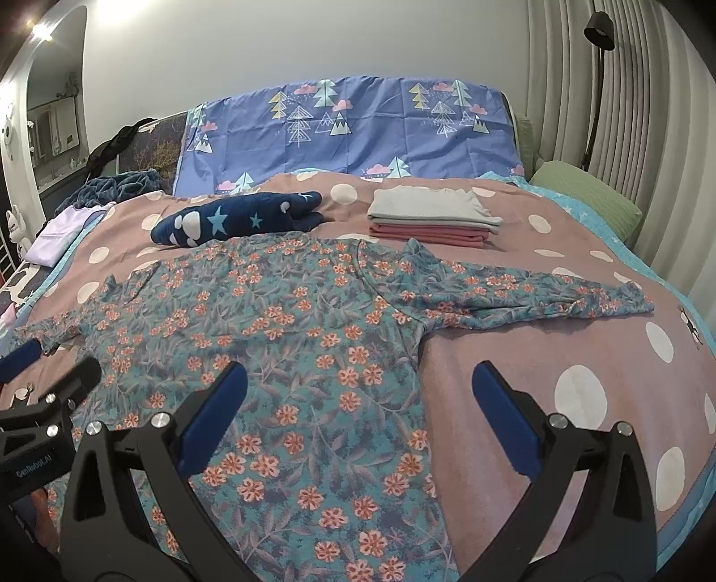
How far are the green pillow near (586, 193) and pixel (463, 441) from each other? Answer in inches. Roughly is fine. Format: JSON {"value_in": 40}
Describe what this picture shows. A long-sleeved garment is spread out on a bed near some folded fabrics, with dark gripper jaws in the foreground.
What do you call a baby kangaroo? A joey
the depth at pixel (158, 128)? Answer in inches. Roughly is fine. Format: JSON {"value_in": 35}
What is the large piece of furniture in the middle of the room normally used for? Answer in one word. Sleeping
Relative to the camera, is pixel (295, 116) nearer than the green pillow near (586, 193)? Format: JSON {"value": false}
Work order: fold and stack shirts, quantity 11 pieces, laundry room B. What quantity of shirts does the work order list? 11 pieces
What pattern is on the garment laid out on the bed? Orange flowers and leaves
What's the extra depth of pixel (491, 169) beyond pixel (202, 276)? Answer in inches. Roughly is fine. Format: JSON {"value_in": 23}
